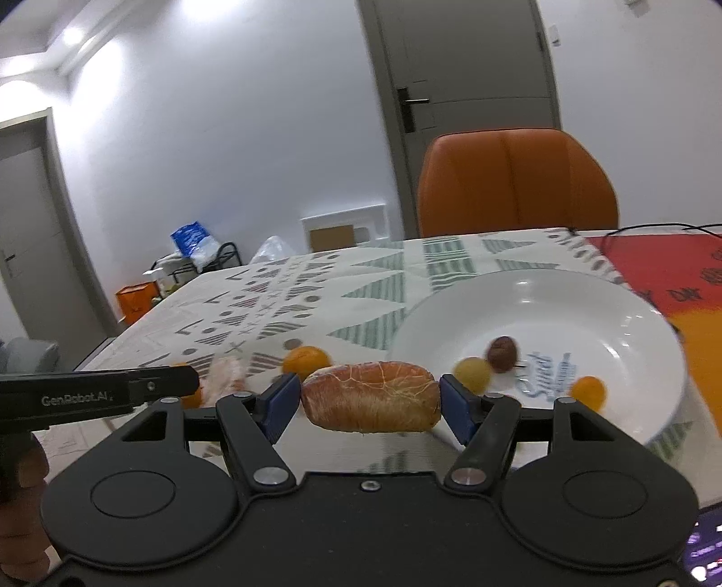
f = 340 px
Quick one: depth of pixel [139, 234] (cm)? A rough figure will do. 200 cm
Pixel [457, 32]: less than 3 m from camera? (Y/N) Y
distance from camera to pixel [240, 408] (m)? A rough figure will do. 0.08 m
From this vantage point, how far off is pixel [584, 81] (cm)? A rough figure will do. 96 cm
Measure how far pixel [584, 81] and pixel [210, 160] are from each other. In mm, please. 1968 mm
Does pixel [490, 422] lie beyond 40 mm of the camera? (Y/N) Y
